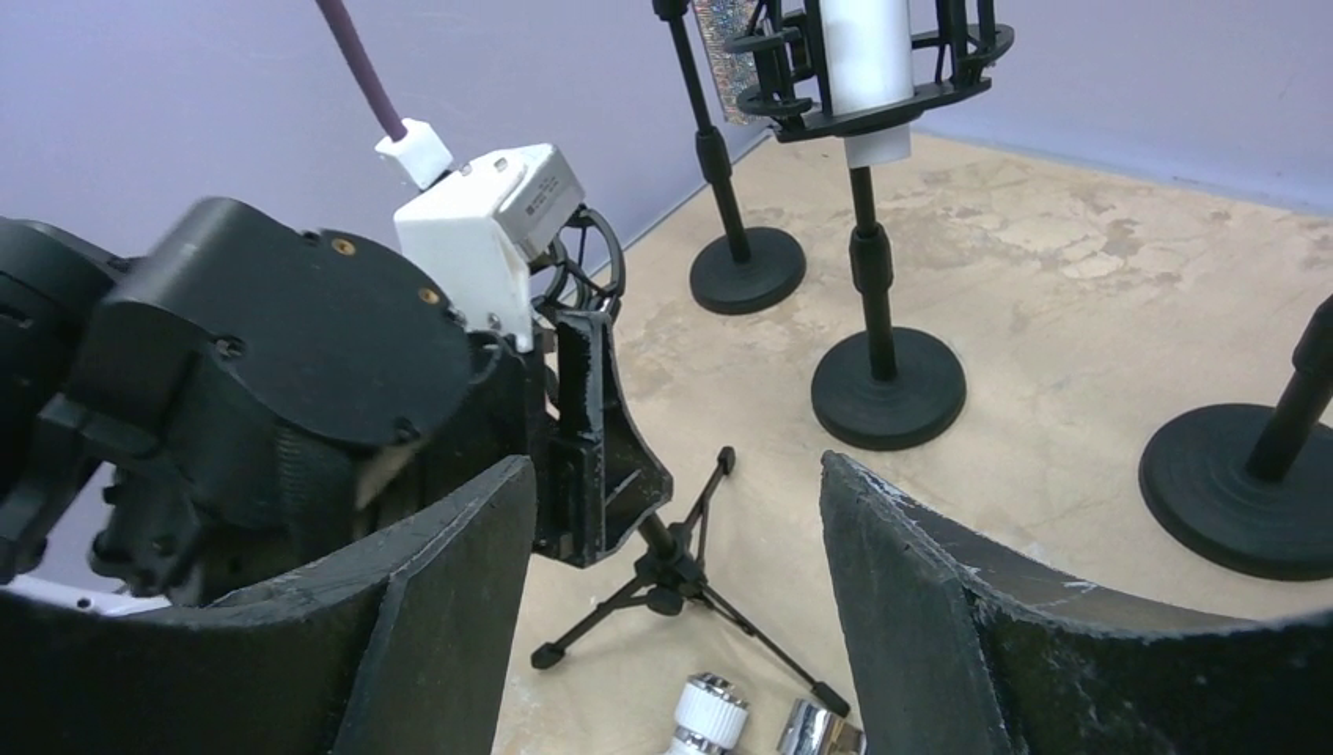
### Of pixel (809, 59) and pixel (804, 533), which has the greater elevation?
pixel (809, 59)

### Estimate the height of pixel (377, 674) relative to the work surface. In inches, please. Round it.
14 in

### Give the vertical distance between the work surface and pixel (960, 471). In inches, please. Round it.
0 in

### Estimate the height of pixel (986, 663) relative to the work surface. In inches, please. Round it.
13 in

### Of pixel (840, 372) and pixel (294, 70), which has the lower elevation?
pixel (840, 372)

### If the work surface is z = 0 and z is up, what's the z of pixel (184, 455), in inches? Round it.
13 in

